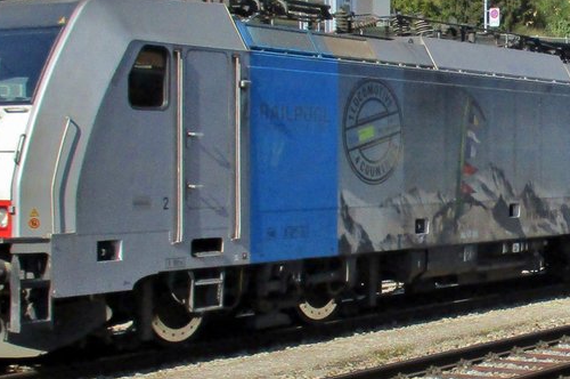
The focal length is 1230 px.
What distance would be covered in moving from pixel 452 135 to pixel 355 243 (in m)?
2.29

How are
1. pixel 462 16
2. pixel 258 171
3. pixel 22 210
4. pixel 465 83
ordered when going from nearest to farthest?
1. pixel 22 210
2. pixel 258 171
3. pixel 465 83
4. pixel 462 16

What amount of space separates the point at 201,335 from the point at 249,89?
2870 millimetres

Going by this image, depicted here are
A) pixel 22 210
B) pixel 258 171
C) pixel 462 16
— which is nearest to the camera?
pixel 22 210

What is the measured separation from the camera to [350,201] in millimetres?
13561

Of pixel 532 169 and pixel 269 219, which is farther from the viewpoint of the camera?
pixel 532 169

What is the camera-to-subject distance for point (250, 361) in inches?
481

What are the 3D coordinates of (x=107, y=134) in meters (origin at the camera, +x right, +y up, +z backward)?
(-1.54, 0.49, -10.99)

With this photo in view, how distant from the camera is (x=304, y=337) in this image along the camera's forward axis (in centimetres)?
1367

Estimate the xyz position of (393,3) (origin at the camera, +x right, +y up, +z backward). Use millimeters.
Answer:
(5510, 9402, -61868)

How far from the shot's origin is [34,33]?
1109 centimetres

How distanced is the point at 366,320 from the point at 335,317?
33.0 inches

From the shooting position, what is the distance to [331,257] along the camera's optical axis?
13.6 m

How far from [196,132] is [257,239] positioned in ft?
4.28

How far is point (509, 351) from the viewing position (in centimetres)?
1249

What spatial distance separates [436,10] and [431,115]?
50.4m

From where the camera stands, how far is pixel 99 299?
11.2m

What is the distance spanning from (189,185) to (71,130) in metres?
1.48

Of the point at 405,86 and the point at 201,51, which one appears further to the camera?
the point at 405,86

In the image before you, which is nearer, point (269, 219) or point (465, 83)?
point (269, 219)

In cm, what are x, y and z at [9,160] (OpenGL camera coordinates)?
(-228, 25, -1054)

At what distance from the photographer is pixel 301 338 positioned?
536 inches

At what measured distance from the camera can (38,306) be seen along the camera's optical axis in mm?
10632
